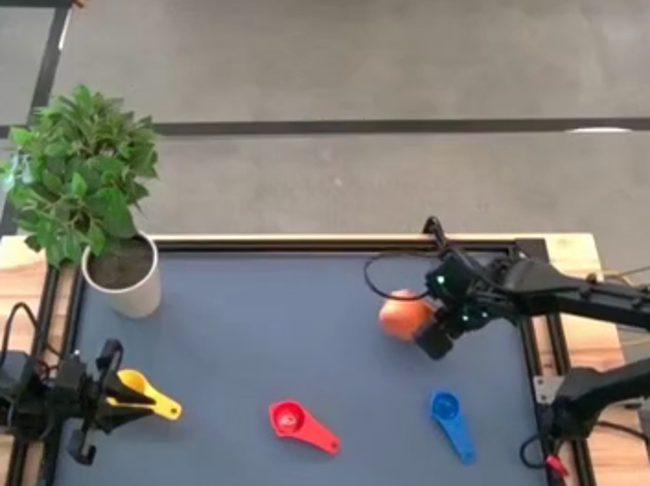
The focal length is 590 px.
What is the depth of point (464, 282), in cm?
84.4
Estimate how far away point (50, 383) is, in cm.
85.0
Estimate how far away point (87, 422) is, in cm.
83.8
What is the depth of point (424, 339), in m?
0.938
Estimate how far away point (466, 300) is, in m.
0.901
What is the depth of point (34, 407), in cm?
84.8
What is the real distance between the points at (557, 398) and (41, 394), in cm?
78.0
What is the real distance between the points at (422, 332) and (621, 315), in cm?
29.5
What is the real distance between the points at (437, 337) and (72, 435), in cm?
56.7
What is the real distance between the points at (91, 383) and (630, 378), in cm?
76.5
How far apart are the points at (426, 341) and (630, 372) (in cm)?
28.7
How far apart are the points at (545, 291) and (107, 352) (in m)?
0.619
